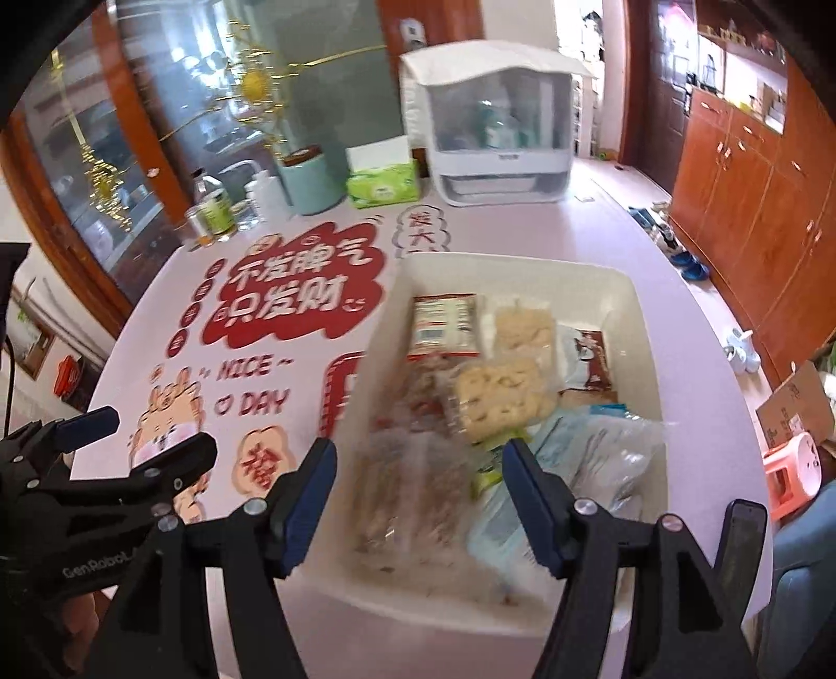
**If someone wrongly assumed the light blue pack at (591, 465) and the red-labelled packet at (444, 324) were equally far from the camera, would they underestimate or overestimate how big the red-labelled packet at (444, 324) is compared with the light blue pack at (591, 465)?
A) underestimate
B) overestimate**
A

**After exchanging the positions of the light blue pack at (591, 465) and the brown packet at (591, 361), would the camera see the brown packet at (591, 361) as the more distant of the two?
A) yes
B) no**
B

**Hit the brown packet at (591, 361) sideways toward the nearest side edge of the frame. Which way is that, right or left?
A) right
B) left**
A

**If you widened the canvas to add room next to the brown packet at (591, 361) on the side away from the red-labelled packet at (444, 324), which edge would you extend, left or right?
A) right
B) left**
A

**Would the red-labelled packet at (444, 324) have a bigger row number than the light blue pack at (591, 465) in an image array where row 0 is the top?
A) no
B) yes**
A

